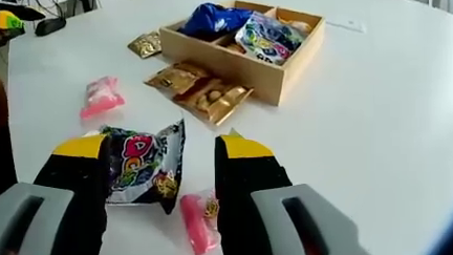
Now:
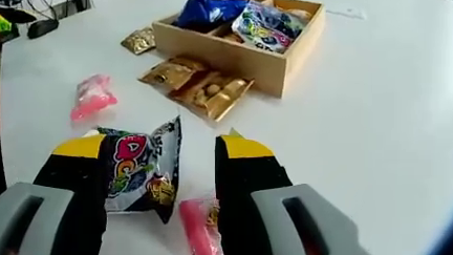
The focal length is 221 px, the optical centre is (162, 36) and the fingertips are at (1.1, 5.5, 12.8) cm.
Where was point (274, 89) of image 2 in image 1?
[271, 98]
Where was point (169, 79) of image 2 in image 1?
[174, 84]
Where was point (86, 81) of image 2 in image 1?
[95, 82]
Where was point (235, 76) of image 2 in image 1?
[236, 83]
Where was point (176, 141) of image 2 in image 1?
[180, 141]
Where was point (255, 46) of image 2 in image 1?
[256, 57]
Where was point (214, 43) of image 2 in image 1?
[217, 52]
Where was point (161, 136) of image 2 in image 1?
[166, 136]
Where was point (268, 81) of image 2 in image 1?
[267, 90]
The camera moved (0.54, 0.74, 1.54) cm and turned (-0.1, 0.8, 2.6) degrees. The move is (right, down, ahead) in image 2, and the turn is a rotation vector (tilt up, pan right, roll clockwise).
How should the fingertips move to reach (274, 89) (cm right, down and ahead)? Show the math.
In image 1: (271, 98)
Lens distortion: too large to triangulate
Estimated depth ~ 19.6 cm
Right of the camera ~ 11.1 cm
Down from the camera ~ 5.3 cm
Offset = (right, down, depth) - fingertips = (11.1, 5.3, 19.6) - (1.1, 5.5, 12.8) = (10.0, -0.2, 6.8) cm
Would the fingertips close on that exact spot? no
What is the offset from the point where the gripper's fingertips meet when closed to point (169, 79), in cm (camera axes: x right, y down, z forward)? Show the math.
In image 1: (174, 84)
Lens distortion: small
Corrected for the turn = (174, 84) rotated by (0.1, -0.8, -2.6) degrees = (173, 83)
Parallax in x = 173 - 169 = 4 px, too small to triangulate
Estimated depth ~ 23.9 cm
Right of the camera = (x - centre x) * depth / focal length = (169 - 162) * 23.9 / 221 = 0.8 cm
Down from the camera = (y - centre y) * depth / focal length = (79 - 36) * 23.9 / 221 = 4.7 cm
Offset = (right, down, depth) - fingertips = (0.8, 4.7, 23.9) - (1.1, 5.5, 12.8) = (-0.3, -0.8, 11.1) cm
Would the fingertips close on that exact spot? no
